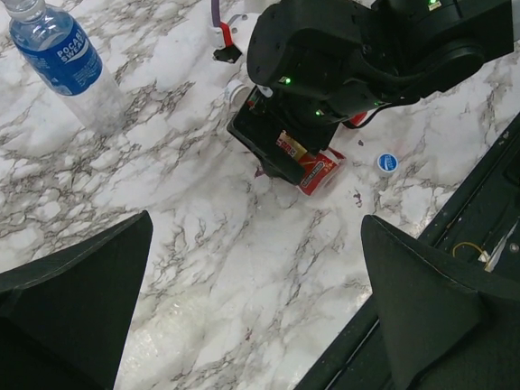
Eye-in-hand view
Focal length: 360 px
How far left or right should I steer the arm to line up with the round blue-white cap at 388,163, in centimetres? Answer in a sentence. The left/right displacement of the round blue-white cap at 388,163 relative to the tool tip is 16.5 centimetres right.
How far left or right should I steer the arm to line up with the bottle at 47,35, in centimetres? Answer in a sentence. The left/right displacement of the bottle at 47,35 relative to the tool tip is 20.5 centimetres left.
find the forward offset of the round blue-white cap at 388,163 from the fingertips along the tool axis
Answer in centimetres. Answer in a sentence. Along where the gripper points, the separation between its tips and the round blue-white cap at 388,163 is 24.1 centimetres.
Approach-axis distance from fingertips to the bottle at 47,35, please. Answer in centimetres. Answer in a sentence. Looking down the gripper's axis, the fingertips are behind the bottle at 47,35 by 23.4 centimetres.
